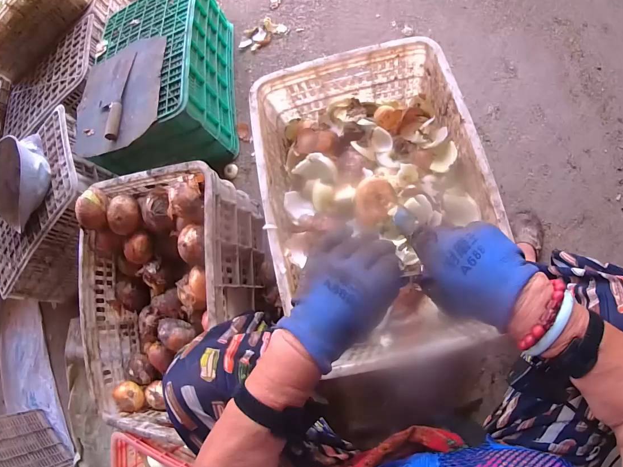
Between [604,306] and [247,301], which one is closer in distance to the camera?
[604,306]

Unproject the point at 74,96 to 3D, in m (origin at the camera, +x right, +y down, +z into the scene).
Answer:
(-0.712, -0.381, 0.785)

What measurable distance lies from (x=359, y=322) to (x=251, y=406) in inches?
5.14

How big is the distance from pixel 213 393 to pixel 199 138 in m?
0.585

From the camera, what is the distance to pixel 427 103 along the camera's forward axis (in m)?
0.686

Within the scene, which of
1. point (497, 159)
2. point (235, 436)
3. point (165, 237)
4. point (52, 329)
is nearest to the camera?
point (235, 436)

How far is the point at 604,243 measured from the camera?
650 mm

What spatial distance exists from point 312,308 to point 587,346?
25.5cm

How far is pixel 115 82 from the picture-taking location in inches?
27.31

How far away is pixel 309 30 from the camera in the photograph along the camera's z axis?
3.054 feet

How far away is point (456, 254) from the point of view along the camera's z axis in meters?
0.287

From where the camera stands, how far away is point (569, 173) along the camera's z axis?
704 mm

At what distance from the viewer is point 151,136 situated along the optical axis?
68.7cm

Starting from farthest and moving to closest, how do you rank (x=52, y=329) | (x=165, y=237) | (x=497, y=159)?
1. (x=52, y=329)
2. (x=497, y=159)
3. (x=165, y=237)

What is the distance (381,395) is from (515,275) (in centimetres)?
58.4

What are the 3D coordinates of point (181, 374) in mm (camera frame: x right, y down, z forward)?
(-152, 161, 356)

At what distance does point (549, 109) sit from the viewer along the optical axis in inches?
28.92

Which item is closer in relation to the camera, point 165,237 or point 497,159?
point 165,237

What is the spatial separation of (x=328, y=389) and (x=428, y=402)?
0.830ft

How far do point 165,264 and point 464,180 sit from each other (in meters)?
0.619

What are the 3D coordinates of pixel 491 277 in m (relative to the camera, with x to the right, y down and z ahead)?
(0.155, 0.040, 0.273)

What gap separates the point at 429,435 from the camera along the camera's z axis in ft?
1.182

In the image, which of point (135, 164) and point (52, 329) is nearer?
point (135, 164)
